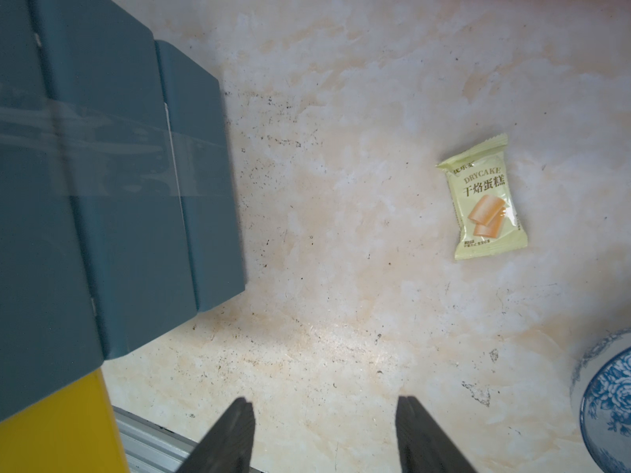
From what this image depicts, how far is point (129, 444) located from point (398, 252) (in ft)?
1.53

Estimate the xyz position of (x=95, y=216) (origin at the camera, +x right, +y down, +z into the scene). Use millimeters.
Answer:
(-121, -10, 152)

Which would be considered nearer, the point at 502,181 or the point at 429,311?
the point at 502,181

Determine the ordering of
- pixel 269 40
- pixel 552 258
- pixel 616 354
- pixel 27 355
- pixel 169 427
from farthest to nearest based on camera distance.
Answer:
pixel 169 427
pixel 269 40
pixel 552 258
pixel 616 354
pixel 27 355

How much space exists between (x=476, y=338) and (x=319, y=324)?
0.15 metres

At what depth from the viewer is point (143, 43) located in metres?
0.20

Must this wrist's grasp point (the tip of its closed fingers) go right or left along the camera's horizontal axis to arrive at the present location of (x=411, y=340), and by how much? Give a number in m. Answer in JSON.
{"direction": "right", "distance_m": 0.084}

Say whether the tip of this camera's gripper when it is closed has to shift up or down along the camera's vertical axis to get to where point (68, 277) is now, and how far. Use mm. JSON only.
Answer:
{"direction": "up", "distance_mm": 35}

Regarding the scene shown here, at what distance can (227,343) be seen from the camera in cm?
31.7

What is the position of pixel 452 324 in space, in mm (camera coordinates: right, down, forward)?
(126, 76, 236)

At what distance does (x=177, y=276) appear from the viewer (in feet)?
0.67

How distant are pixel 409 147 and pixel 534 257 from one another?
135mm

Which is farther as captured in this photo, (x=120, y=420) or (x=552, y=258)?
(x=120, y=420)

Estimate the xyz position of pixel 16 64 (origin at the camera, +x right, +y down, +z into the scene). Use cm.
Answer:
(-13.4, -7.2, 12.8)

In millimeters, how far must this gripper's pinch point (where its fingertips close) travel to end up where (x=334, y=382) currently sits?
209

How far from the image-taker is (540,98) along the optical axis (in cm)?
20.0

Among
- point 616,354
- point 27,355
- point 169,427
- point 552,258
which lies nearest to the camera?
point 27,355

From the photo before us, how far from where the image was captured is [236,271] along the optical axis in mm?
277

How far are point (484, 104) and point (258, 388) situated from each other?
35.0 centimetres

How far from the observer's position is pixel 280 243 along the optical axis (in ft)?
0.92

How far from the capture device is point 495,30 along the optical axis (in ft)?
0.67

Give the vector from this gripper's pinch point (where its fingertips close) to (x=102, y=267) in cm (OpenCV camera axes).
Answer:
(-12.8, -3.8, 6.1)

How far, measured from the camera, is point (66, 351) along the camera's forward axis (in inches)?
5.23

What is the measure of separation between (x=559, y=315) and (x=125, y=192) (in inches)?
13.14

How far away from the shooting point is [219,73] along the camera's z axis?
0.926ft

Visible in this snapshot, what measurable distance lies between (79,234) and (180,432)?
1.095 feet

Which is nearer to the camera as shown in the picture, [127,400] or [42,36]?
[42,36]
